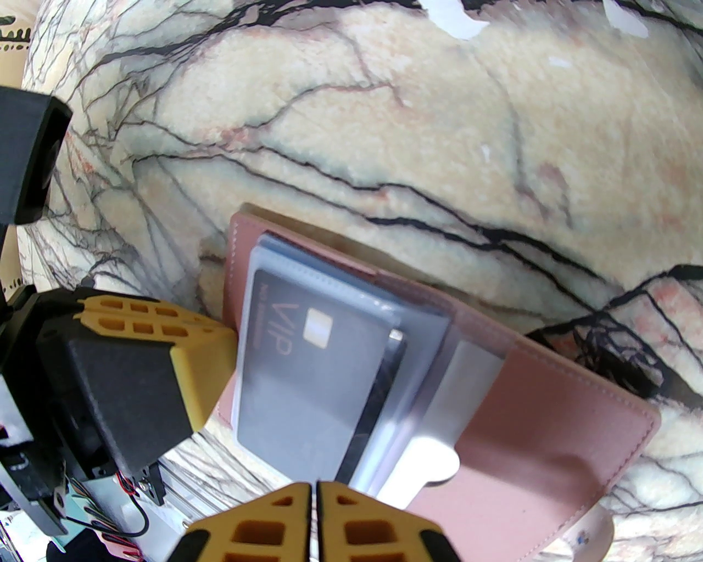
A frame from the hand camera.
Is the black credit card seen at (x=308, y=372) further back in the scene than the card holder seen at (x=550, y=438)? Yes
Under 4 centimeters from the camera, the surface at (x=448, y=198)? No
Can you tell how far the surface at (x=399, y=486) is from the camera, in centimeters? 11.4 centimeters
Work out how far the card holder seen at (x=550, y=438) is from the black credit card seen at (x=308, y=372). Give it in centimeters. 7.9 centimeters
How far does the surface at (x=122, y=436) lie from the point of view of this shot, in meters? 0.103 meters
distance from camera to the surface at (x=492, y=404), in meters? 0.089 meters
